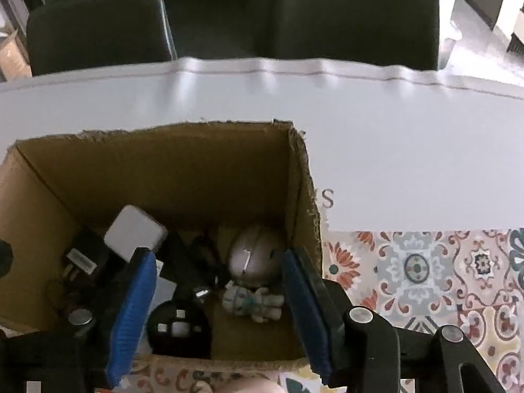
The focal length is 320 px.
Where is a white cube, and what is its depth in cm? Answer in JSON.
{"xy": [134, 233], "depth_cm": 27.0}
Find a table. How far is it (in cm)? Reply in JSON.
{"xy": [396, 147], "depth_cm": 36.5}
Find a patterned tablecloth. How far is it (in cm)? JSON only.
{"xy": [475, 282], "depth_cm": 24.7}
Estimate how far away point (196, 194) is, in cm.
27.5
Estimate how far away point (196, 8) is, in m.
2.13
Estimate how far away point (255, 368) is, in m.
0.12
